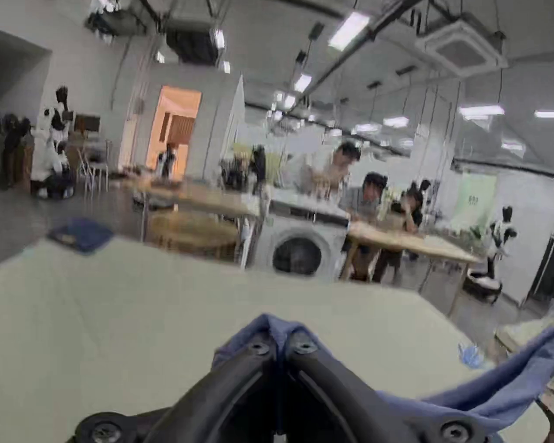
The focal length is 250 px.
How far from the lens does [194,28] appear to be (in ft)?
12.81

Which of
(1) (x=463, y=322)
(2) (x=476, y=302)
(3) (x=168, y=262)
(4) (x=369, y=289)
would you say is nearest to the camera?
(3) (x=168, y=262)

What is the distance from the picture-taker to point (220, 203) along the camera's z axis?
5.484ft

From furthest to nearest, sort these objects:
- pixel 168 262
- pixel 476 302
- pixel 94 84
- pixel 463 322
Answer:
pixel 94 84, pixel 476 302, pixel 463 322, pixel 168 262

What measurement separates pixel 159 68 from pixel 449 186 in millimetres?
8820

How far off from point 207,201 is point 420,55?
7656 millimetres

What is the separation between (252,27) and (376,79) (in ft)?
16.27

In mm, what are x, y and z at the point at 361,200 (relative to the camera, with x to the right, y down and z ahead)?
(896, -226, 2524)

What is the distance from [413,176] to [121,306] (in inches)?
294.30

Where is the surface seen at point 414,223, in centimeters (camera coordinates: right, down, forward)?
(150.6, 1.9, 246.0)

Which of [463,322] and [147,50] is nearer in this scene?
[463,322]

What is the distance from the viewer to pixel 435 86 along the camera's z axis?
18.383 ft

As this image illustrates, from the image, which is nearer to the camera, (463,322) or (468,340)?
(468,340)

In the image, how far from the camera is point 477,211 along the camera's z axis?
4100 millimetres

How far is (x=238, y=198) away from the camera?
1.95 m

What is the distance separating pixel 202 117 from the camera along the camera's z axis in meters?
5.85

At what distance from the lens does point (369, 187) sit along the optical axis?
2.44 metres

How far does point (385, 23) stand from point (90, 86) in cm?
588.2

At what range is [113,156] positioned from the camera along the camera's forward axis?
5014 mm

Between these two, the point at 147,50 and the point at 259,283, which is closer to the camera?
the point at 259,283

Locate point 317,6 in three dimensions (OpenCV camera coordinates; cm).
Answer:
(64.9, -346.2, 297.6)

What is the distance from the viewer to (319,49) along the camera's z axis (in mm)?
7035

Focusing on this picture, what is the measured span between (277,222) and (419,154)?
649.1 centimetres
